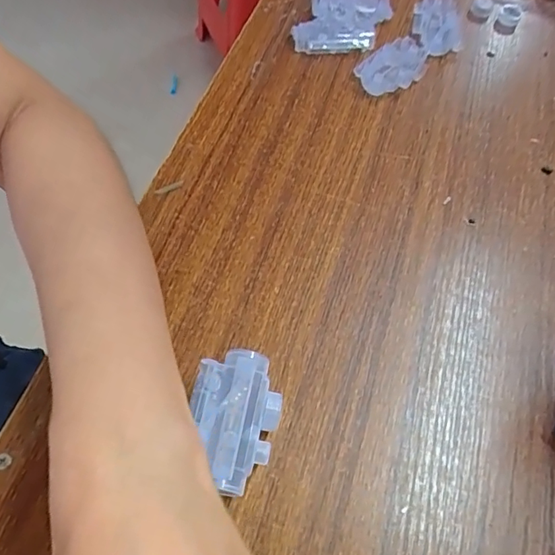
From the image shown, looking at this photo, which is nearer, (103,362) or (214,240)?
(103,362)

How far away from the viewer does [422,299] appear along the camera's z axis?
30.0 centimetres

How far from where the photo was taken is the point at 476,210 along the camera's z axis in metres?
0.336

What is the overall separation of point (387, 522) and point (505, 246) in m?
0.197

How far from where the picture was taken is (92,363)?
17.8 cm

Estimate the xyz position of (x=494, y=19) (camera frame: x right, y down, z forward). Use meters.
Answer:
(0.201, -0.238, 0.446)

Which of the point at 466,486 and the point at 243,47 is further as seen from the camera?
the point at 243,47

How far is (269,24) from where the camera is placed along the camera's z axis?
1.438ft

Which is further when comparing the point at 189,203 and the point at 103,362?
the point at 189,203

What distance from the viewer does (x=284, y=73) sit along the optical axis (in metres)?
0.397

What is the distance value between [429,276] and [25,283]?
1266 millimetres

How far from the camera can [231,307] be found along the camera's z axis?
0.295 metres

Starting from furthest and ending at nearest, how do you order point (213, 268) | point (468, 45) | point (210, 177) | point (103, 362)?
1. point (468, 45)
2. point (210, 177)
3. point (213, 268)
4. point (103, 362)

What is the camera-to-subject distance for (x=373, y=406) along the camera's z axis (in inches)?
10.56

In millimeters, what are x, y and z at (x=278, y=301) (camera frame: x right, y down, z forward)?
(1, 15, 299)

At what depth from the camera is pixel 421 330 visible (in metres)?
0.290

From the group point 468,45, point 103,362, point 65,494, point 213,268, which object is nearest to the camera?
point 65,494

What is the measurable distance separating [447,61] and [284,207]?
207mm

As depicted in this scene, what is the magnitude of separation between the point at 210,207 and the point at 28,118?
11.6 cm

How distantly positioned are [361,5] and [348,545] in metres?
0.418

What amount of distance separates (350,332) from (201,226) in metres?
0.121

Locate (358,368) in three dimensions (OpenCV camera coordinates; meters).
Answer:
(0.048, 0.054, 0.281)

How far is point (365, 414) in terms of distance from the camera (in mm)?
266
